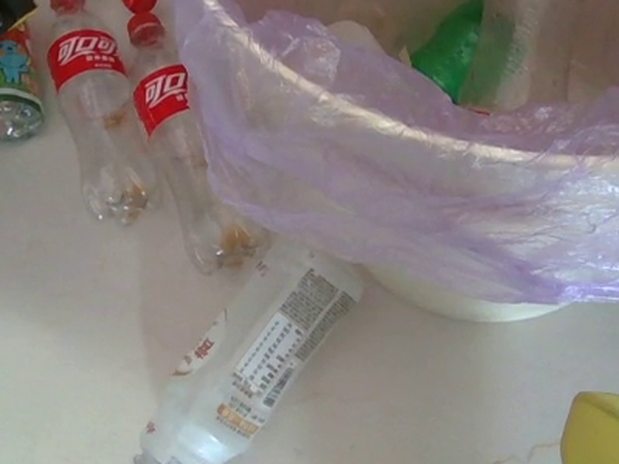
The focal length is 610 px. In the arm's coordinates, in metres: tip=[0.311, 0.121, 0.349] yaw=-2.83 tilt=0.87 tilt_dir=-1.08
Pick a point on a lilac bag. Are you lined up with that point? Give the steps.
Lilac bag: pixel (618, 196)
Where the gripper would land if lowered straight down: (370, 447)
Offset right in the image ~ 0.072 m
Offset up in the image ~ 0.049 m
Image right, in the arm's axes = (cos(yaw), sin(yaw)) = (cos(-2.83), sin(-2.83)) = (-0.952, -0.307)
Image up, in the arm's axes = (-sin(yaw), cos(yaw)) = (0.307, -0.952)
Move = offset right * image right + offset up * image up = 0.072 * (-0.952, -0.307) + 0.049 * (0.307, -0.952) = (-0.054, -0.069) m
New position = tip + move = (0.311, 0.121) + (-0.054, -0.069) = (0.257, 0.052) m
Distance to move = sqrt((-0.054)**2 + (-0.069)**2) = 0.088 m
Lined up (within 0.02 m)? 0.088 >= 0.02, so no
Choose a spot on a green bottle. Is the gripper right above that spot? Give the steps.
Green bottle: pixel (444, 58)
Where the gripper would land if lowered straight down: (370, 447)
Offset right in the image ~ 0.066 m
Offset up in the image ~ 0.242 m
Image right, in the arm's axes = (cos(yaw), sin(yaw)) = (cos(-2.83), sin(-2.83)) = (-0.952, -0.307)
Image up, in the arm's axes = (-sin(yaw), cos(yaw)) = (0.307, -0.952)
Move = offset right * image right + offset up * image up = 0.066 * (-0.952, -0.307) + 0.242 * (0.307, -0.952) = (0.011, -0.251) m
New position = tip + move = (0.311, 0.121) + (0.011, -0.251) = (0.322, -0.130) m
Distance to move = sqrt(0.011**2 + (-0.251)**2) = 0.251 m
Lined up (within 0.02 m)? 0.251 >= 0.02, so no
